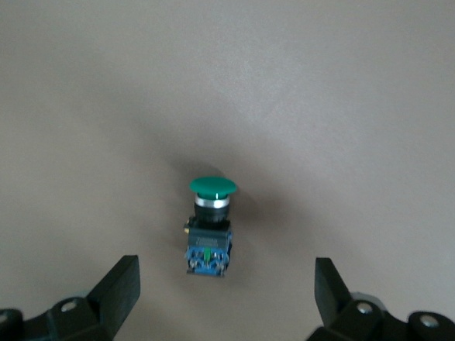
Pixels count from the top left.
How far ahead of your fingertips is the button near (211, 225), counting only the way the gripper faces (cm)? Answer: 8.2 cm
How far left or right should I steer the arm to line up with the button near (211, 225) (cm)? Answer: left 2.0 cm
